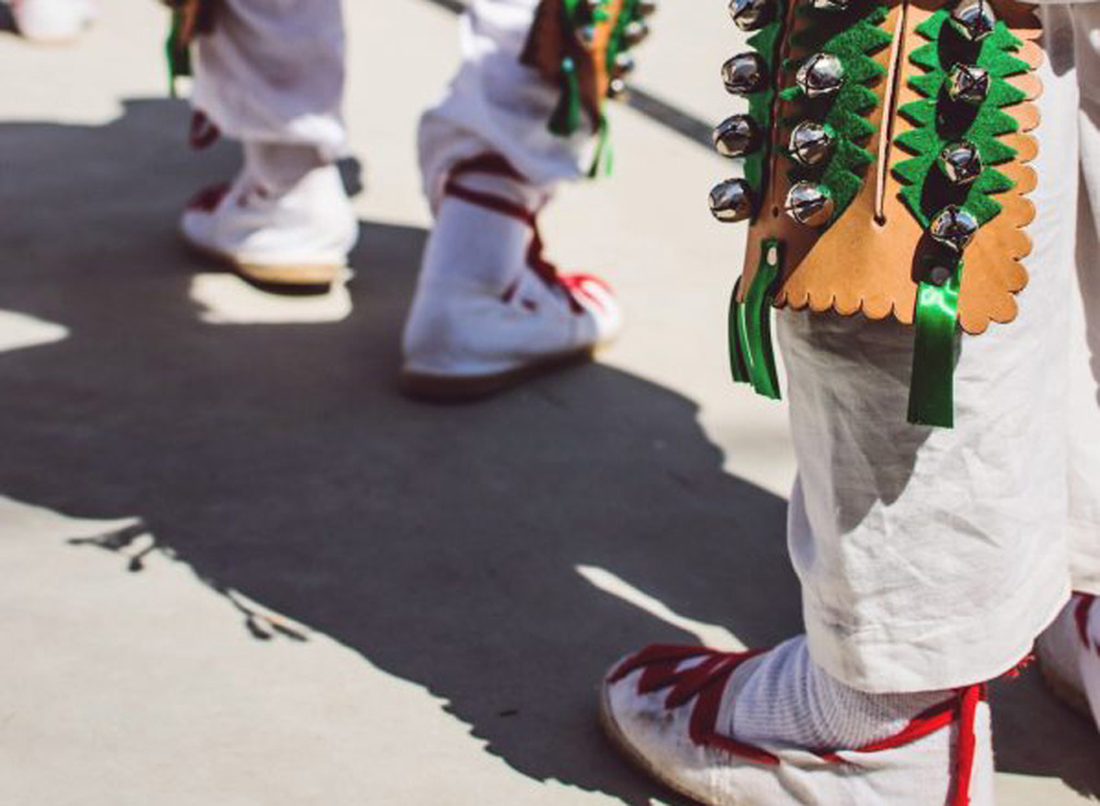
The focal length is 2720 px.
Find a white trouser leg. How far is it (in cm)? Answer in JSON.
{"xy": [940, 496], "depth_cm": 168.6}
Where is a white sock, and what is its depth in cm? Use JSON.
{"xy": [814, 705], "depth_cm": 182.4}
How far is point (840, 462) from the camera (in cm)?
169.7
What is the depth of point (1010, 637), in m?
1.726
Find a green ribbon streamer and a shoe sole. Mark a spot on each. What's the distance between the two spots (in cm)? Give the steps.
Green ribbon streamer: at (935, 353), depth: about 160.2 cm
Shoe sole: at (483, 383), depth: about 252.5 cm
Gap in the image plane: about 28.9 cm
Depth gap = 252.5 - 160.2 = 92.3 cm
Total distance = sqrt(gap in the image plane^2 + depth gap^2) = sqrt(28.9^2 + 92.3^2) = 96.7 cm
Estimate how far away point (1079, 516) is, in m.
1.775
